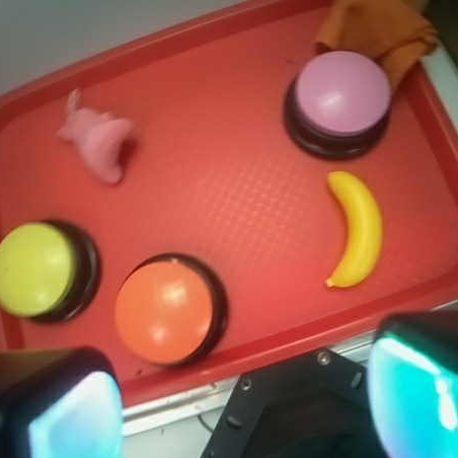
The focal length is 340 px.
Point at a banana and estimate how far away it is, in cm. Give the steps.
Position in the image: (360, 207)
Opposite edges: (353, 285), (355, 178)
Size in pixels = sqrt((355 - 353)^2 + (285 - 178)^2) = 107 px
Real size ≈ 8.2 cm
Distance = focal length * real size / size in pixels = 340 * 8.2 / 107 = 26.1 cm
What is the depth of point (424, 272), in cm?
26.1
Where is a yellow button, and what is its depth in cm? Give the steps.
Position in the image: (33, 262)
Opposite edges: (33, 223), (33, 315)
Size in pixels = 315 - 223 = 92 px
Real size ≈ 7.2 cm
Distance = focal length * real size / size in pixels = 340 * 7.2 / 92 = 26.6 cm
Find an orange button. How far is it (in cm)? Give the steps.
Position in the image: (164, 303)
Opposite edges: (164, 261), (164, 364)
Size in pixels = 364 - 261 = 103 px
Real size ≈ 7.3 cm
Distance = focal length * real size / size in pixels = 340 * 7.3 / 103 = 24.1 cm
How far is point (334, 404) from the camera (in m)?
0.218
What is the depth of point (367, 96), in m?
0.246
